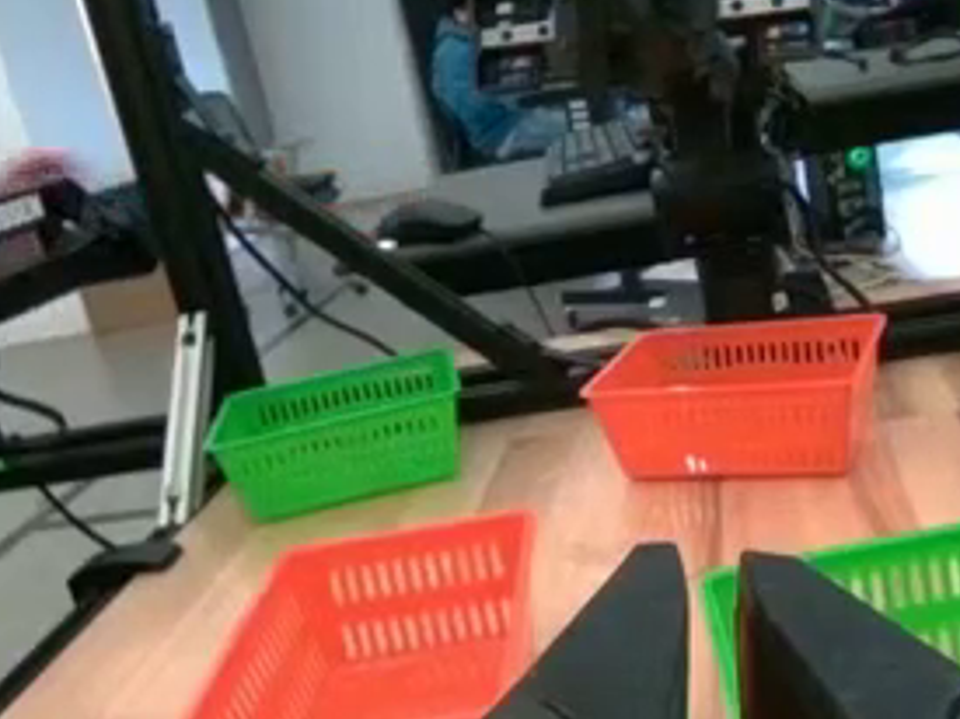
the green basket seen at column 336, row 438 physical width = 14 centimeters
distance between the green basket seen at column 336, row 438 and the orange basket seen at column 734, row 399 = 24 centimeters
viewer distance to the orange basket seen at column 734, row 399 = 58 centimeters
